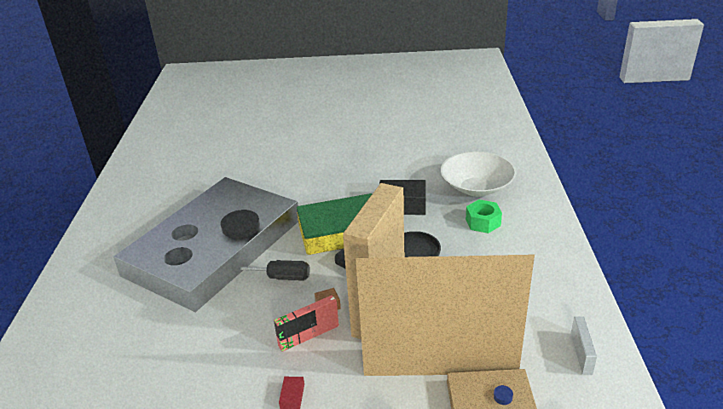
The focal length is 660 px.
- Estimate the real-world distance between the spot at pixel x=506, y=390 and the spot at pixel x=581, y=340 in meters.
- 0.09 meters
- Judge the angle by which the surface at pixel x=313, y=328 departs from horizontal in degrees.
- 90 degrees
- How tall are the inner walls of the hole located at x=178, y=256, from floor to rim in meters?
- 0.02 meters
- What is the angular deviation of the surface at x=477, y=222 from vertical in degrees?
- 1 degree
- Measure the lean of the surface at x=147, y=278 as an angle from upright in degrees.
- 1 degree
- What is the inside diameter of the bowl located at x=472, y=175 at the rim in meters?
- 0.09 meters
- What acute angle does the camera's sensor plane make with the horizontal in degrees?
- 55 degrees
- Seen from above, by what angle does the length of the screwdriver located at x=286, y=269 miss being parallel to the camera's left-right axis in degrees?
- 7 degrees
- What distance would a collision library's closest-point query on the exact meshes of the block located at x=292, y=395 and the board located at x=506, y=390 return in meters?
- 0.13 meters
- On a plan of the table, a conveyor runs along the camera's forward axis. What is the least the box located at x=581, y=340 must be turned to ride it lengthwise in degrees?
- 5 degrees
